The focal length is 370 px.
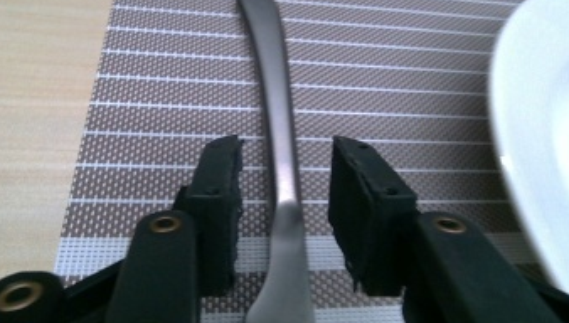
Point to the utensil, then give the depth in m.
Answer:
(280, 142), 0.133 m

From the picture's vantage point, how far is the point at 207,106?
13.8cm

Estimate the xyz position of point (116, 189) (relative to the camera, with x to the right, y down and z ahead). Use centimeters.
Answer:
(-5.6, 0.9, 11.7)

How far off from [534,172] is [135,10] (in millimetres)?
160

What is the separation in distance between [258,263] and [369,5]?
0.139 m

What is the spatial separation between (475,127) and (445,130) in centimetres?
1.5

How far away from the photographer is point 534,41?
14.2cm

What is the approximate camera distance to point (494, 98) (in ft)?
0.393

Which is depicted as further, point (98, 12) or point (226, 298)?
point (98, 12)

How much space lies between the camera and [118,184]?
11.8 centimetres

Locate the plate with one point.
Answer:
(556,132)

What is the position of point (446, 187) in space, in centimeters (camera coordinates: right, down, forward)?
(6.1, 1.0, 14.4)

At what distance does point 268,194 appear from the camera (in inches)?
5.01

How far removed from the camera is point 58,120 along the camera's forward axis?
4.83 inches

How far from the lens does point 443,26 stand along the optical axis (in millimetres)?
189

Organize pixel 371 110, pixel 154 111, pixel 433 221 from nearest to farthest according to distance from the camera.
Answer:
pixel 433 221 < pixel 154 111 < pixel 371 110

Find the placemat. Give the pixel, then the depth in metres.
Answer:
(152,100), 0.134 metres

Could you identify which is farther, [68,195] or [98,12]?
[98,12]

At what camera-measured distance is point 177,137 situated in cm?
13.0

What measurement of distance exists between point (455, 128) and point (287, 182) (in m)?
0.080
